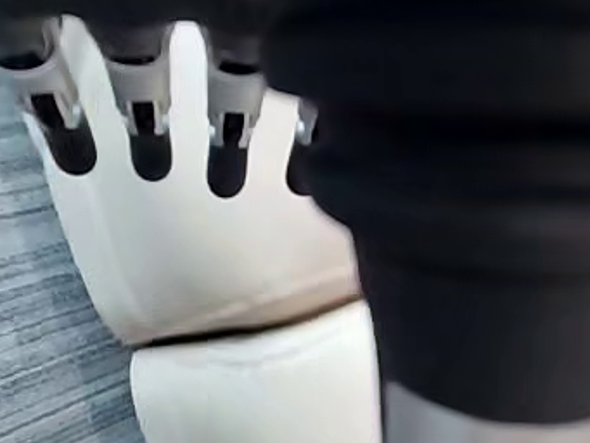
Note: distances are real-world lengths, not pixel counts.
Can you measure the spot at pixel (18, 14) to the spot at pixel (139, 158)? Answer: approx. 93 mm
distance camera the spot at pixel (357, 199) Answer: approx. 60 mm
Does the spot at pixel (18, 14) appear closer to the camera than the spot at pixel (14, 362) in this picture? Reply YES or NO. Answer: YES
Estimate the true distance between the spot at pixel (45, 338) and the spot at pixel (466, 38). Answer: approx. 564 mm
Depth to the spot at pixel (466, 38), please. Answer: approx. 45 mm
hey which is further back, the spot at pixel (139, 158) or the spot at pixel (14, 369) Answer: the spot at pixel (14, 369)
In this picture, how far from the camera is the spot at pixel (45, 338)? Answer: approx. 516 mm
